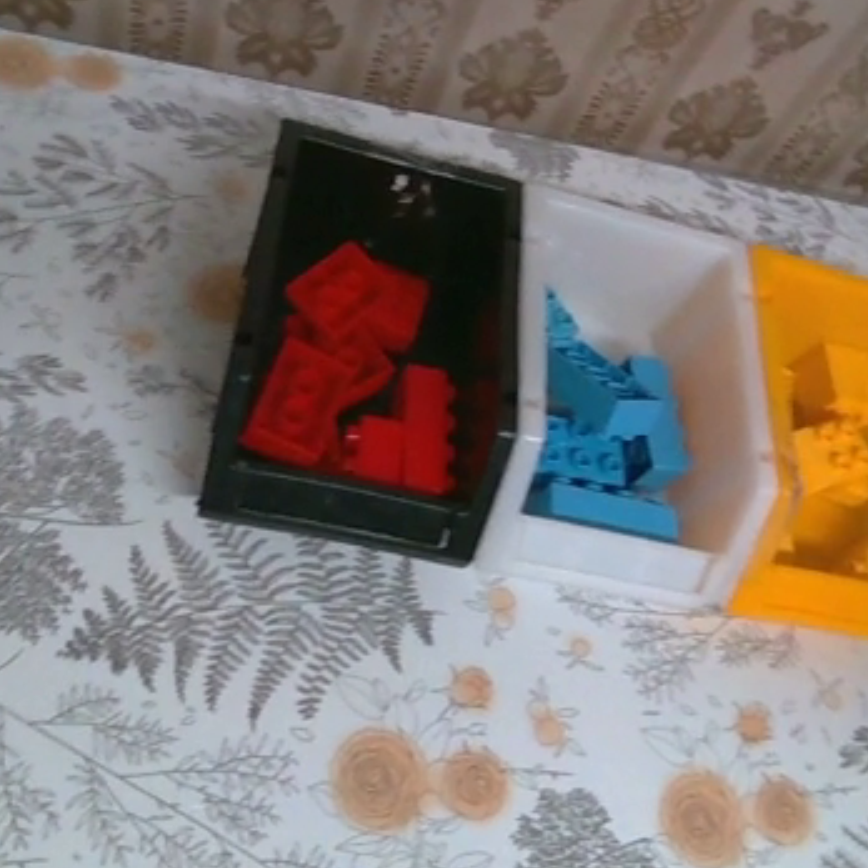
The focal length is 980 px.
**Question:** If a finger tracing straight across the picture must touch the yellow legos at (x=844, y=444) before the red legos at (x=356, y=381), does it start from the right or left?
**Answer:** Right

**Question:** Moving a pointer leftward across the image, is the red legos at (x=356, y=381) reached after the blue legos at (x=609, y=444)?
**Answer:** Yes

